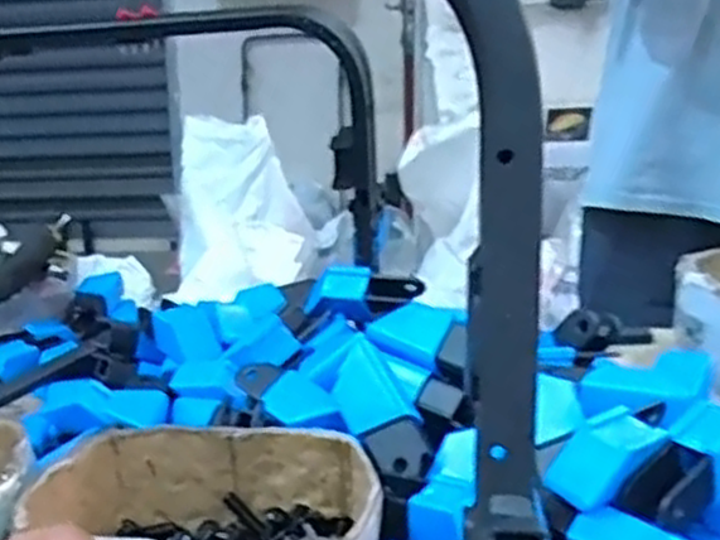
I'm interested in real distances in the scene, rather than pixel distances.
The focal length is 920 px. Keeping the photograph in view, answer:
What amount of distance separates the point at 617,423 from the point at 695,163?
0.887 metres

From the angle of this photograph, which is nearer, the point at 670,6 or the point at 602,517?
the point at 602,517

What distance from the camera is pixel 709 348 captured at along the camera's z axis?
749mm

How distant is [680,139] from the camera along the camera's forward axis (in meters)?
1.278

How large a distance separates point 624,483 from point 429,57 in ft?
8.188

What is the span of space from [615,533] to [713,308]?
35.5 centimetres

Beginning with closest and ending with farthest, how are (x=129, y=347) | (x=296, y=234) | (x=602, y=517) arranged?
(x=602, y=517)
(x=129, y=347)
(x=296, y=234)

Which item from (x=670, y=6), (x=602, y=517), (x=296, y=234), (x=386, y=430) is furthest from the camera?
(x=296, y=234)

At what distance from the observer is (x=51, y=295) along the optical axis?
0.826 metres

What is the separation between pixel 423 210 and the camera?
2.761 meters

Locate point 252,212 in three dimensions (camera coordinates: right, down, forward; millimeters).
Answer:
(-286, -148, 2406)

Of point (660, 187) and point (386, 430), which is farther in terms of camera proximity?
point (660, 187)

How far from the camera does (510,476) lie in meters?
0.264

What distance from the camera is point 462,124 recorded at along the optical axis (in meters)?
2.782

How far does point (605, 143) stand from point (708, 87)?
0.537 ft

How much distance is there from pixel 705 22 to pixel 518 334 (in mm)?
1098

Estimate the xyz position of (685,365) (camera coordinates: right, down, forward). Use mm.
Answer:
(185, 56, 560)

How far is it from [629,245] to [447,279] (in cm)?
127.1

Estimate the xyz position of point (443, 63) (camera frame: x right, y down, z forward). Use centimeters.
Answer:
(23.5, -60.6, 281.8)

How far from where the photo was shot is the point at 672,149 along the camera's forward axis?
128.4cm

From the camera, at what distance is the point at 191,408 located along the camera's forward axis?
1.925ft

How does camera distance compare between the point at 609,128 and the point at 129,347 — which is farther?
the point at 609,128

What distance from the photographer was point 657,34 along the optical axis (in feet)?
4.223
